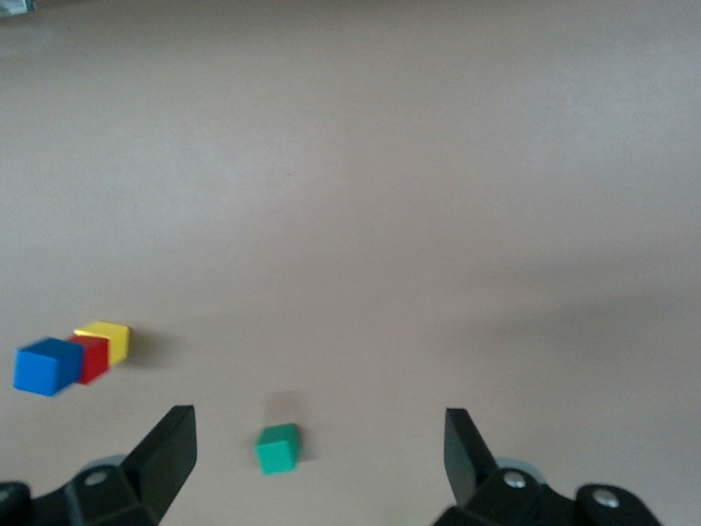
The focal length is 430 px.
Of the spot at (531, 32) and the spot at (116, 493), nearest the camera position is the spot at (116, 493).
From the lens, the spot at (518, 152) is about 569 millimetres away.
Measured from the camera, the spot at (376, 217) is 591 millimetres away.
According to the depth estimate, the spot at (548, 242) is 586 millimetres from the camera.
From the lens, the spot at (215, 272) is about 614 millimetres away.
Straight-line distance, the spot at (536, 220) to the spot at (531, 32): 245 millimetres.
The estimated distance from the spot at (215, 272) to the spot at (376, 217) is 246 millimetres.
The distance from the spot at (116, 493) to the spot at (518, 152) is 583 millimetres.
